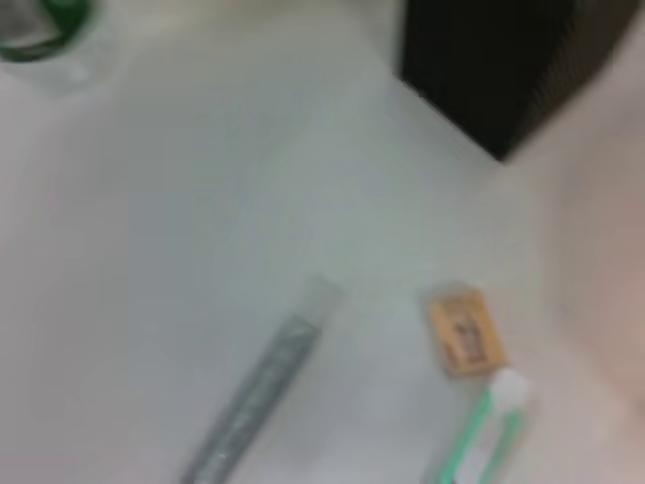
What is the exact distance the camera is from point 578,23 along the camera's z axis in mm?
196

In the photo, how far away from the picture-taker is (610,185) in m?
0.274

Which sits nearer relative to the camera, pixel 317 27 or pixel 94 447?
pixel 94 447

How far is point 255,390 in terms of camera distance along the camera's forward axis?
0.839 ft

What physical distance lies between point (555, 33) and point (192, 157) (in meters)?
0.173

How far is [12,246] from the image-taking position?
29.0 cm

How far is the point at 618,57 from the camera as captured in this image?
0.970 ft

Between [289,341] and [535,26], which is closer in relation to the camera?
[535,26]

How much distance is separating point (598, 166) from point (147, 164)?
211 mm

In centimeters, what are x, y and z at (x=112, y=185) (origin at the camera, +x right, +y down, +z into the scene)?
(-10.5, -2.8, 29.7)

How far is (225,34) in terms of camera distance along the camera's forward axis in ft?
1.064

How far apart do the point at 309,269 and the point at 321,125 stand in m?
0.074

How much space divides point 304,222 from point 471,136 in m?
0.088

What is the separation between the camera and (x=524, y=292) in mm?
260

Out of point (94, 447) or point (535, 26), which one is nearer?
point (535, 26)

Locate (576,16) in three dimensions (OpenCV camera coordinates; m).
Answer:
(0.076, -0.070, 0.190)

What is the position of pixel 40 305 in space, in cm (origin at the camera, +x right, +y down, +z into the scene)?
(-13.0, 2.8, 27.8)

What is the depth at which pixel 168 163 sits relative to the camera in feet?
0.979

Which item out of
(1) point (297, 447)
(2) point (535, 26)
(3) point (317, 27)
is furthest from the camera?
(3) point (317, 27)

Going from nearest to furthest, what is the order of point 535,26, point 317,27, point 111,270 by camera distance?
point 535,26 → point 111,270 → point 317,27

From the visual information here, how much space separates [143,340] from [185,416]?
3.9 cm

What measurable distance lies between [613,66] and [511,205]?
0.291 ft

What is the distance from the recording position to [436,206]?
0.278 m
